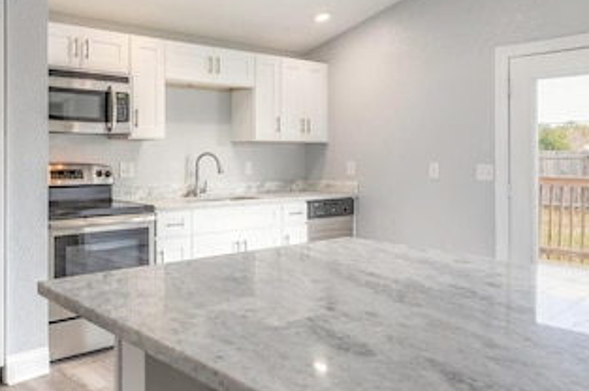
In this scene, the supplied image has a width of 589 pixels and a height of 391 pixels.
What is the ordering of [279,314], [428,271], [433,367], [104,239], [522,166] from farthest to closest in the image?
1. [522,166]
2. [104,239]
3. [428,271]
4. [279,314]
5. [433,367]

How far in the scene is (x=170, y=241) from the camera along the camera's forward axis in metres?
3.63

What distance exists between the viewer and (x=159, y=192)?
13.7ft

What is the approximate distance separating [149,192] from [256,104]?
45.6 inches

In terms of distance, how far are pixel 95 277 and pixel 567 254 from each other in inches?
141

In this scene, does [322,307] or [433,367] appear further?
[322,307]

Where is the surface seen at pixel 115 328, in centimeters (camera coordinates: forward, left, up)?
(98, 33, -24)

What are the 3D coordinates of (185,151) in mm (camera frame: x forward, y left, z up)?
(4353, 910, 366)

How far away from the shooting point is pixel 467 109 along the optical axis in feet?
14.2

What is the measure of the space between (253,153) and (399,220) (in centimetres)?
136

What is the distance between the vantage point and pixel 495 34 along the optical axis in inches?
164

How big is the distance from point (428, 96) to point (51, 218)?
119 inches

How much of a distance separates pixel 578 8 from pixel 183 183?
9.85 feet

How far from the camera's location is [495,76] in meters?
4.19

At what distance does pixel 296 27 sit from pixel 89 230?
2565 mm

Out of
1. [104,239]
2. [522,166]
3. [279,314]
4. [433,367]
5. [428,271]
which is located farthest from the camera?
[522,166]

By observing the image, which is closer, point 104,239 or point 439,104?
point 104,239

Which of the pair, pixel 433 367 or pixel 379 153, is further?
pixel 379 153

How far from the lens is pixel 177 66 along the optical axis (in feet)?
12.8

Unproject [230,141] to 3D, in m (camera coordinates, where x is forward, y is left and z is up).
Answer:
(4.71, 0.58, 0.48)

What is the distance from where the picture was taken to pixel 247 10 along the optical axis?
13.6 ft

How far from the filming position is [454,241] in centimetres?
447

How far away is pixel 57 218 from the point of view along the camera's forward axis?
119 inches
